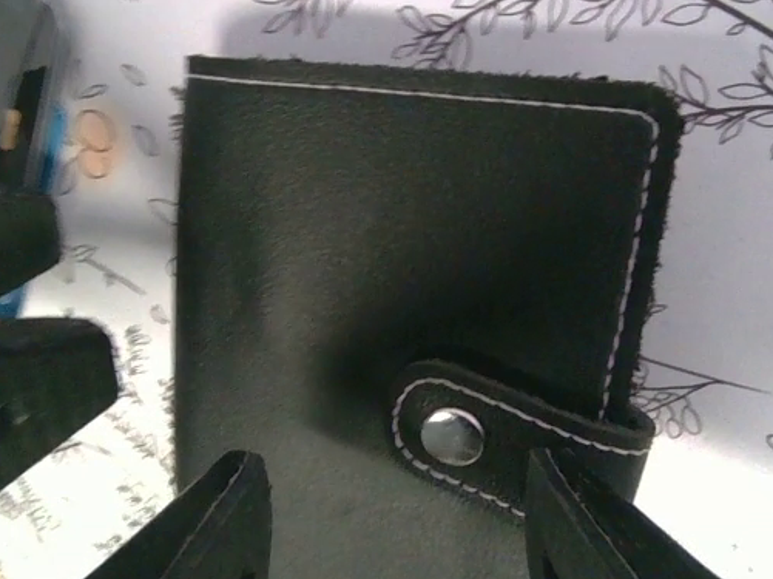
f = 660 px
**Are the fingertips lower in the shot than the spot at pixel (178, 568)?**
no

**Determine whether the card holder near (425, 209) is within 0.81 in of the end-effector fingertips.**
no

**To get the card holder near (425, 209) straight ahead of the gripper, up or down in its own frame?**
up

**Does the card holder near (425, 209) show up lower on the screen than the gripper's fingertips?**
no

